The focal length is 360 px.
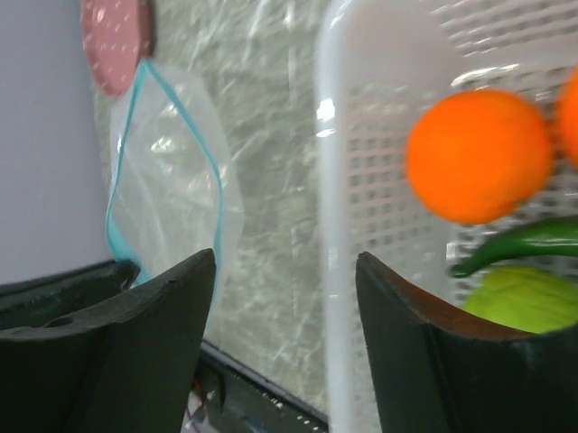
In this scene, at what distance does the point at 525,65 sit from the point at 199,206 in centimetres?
39.5

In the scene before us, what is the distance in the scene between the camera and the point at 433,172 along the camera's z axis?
0.19 meters

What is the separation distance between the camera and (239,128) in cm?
40.3

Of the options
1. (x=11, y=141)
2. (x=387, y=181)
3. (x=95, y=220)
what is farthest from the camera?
(x=95, y=220)

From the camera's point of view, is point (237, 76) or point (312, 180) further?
point (237, 76)

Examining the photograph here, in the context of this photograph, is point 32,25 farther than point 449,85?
Yes

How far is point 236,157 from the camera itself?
0.42m

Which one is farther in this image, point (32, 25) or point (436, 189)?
point (32, 25)

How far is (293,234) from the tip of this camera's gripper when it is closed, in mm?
229

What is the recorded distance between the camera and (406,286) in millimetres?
101

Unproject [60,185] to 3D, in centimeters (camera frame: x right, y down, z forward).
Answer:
(-45.0, -5.6, 67.0)

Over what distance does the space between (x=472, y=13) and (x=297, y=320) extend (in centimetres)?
32.5

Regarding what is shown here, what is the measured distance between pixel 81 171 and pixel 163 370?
2.379ft

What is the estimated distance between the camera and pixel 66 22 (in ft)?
2.12

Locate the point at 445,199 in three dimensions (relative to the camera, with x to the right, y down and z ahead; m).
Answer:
(0.082, -0.008, 0.195)

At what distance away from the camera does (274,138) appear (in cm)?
37.1

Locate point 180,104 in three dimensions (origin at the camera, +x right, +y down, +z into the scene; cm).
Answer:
(-15.5, -14.8, 47.3)

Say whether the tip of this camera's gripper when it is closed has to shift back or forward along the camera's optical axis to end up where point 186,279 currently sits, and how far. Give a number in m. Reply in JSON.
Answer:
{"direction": "back", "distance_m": 0.036}

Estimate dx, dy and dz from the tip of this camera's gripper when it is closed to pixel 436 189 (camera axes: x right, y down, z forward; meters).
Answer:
(0.083, -0.032, 0.046)

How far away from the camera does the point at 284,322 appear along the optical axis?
16.37 inches

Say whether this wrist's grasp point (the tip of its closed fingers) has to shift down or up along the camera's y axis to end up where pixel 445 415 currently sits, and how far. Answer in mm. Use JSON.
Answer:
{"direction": "down", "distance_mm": 19}

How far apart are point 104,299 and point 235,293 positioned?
24.5cm

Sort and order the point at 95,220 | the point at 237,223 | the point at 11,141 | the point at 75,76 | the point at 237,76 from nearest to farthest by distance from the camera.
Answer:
the point at 237,76
the point at 237,223
the point at 11,141
the point at 75,76
the point at 95,220

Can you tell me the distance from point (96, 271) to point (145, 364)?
17.4cm

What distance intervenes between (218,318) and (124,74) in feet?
1.30

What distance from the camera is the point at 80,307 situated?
0.734ft

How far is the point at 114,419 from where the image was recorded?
74 mm
